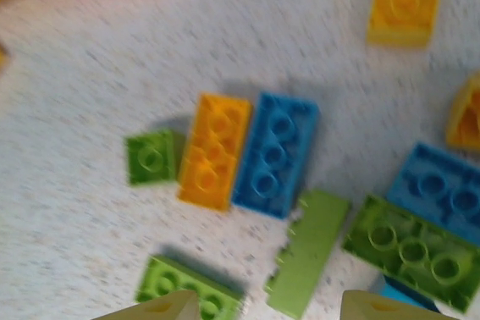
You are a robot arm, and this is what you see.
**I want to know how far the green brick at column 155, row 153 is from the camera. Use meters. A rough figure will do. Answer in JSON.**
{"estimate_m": 0.20}

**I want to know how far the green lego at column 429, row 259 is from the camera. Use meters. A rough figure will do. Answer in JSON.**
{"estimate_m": 0.16}

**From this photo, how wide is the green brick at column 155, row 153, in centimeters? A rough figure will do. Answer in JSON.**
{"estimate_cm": 3}

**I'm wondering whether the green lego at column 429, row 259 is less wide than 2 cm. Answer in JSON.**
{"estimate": false}

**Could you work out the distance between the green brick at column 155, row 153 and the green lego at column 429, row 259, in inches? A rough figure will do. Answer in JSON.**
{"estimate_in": 6}

